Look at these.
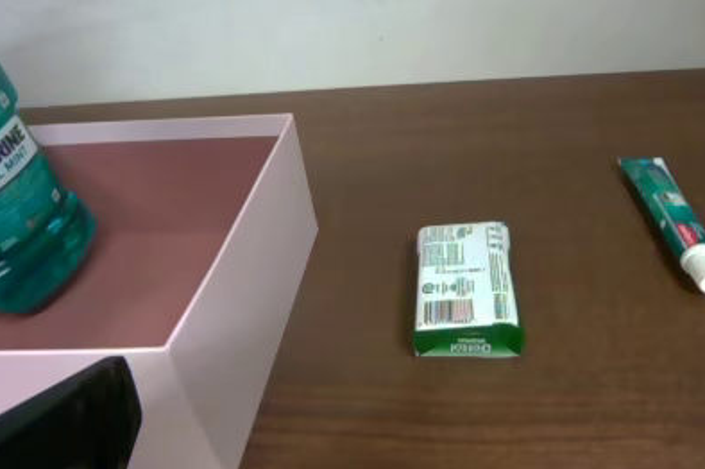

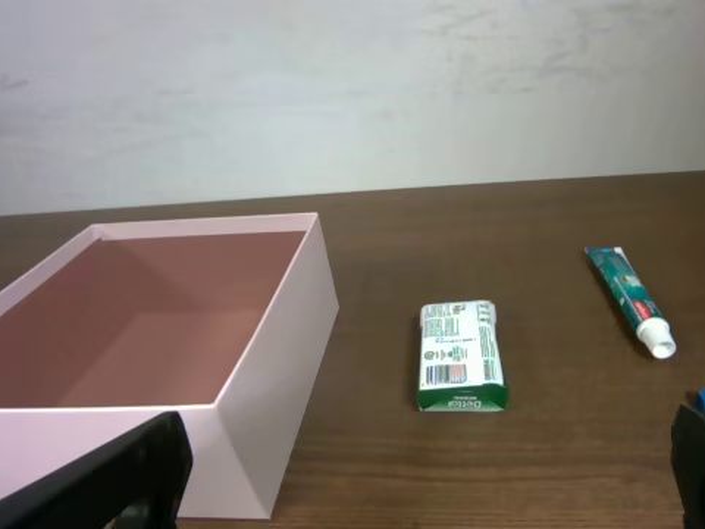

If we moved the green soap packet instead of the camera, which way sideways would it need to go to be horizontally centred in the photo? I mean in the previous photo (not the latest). left
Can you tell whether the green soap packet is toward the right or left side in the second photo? right
